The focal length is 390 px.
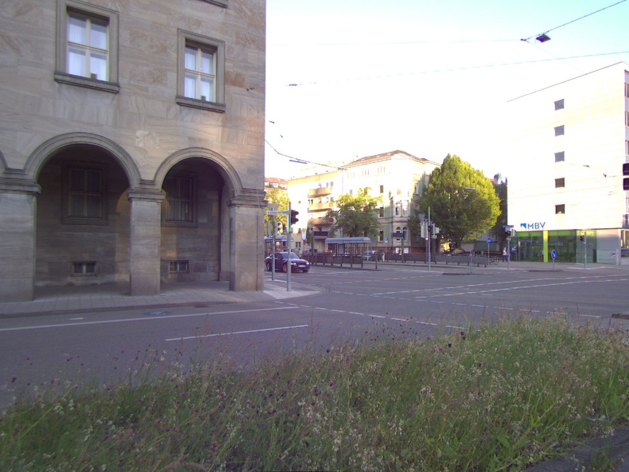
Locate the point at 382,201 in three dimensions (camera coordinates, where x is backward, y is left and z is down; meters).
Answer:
(-65.43, -11.42, -5.51)

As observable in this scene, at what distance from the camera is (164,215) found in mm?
16817

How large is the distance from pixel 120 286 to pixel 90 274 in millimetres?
1984

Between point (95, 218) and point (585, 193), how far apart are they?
54223 mm

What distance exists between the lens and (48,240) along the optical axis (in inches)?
566

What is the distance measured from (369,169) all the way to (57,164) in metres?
57.1

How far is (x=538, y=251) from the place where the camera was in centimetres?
5272

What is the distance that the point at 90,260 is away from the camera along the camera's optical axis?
15.3 m

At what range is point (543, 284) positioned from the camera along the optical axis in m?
16.6

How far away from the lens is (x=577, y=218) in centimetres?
4960

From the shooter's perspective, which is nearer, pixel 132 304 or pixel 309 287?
pixel 132 304

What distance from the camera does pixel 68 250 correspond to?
14.7 metres

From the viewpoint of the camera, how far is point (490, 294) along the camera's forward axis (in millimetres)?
13968

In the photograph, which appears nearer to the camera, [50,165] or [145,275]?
[145,275]

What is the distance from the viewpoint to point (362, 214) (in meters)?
61.6

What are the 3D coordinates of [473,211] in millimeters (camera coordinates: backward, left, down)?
(-57451, -23356, -3419)

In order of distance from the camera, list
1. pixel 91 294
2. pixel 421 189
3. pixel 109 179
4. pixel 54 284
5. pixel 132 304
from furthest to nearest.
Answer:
pixel 421 189 > pixel 109 179 > pixel 54 284 > pixel 91 294 > pixel 132 304

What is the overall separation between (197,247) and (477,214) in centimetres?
5300

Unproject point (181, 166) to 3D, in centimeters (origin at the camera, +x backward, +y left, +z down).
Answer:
(-1701, 589, -294)

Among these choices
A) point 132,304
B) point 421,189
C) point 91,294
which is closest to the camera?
point 132,304

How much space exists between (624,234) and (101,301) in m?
58.1

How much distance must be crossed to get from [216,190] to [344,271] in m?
11.6
